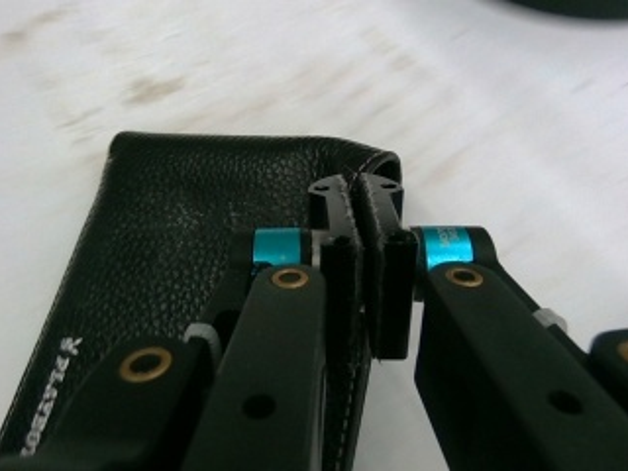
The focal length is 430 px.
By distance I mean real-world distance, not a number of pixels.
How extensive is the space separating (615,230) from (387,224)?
0.298 feet

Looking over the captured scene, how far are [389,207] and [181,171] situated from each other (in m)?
0.070

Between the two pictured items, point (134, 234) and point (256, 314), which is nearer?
point (256, 314)

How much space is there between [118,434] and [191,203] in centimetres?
8.5

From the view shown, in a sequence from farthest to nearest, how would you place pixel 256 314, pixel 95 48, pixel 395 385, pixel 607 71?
1. pixel 95 48
2. pixel 607 71
3. pixel 395 385
4. pixel 256 314

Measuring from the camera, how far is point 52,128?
0.545 feet

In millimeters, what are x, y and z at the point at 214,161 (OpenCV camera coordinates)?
(-31, -23, 132)

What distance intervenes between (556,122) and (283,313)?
13.3 cm

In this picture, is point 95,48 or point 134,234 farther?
point 95,48

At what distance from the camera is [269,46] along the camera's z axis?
0.567 feet

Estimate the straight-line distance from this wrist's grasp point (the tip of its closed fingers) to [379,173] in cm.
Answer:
3.1

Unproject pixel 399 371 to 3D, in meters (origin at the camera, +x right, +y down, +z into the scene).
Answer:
(0.024, 0.039, 0.122)

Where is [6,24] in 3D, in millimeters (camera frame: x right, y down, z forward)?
(-138, -95, 191)

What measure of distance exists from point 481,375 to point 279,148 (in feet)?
0.310

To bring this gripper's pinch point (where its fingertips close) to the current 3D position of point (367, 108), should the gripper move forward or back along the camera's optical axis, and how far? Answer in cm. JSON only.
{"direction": "forward", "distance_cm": 4.5}

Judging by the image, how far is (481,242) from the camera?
0.087m

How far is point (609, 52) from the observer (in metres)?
0.158

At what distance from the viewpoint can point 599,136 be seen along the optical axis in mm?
145

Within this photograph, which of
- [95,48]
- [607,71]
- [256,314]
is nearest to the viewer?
[256,314]

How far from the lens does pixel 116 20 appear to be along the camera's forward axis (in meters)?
0.186

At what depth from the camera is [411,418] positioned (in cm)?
11.7

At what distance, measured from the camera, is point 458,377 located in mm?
63

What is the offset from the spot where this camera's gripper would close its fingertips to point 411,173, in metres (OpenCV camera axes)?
(0.023, -0.028, 0.033)

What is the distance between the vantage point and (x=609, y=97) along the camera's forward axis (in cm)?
15.1

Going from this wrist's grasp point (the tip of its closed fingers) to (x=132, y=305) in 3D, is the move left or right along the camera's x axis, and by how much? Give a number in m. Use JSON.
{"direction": "left", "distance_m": 0.056}

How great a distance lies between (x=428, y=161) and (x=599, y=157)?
57 mm

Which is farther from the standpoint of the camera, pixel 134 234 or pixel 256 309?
pixel 134 234
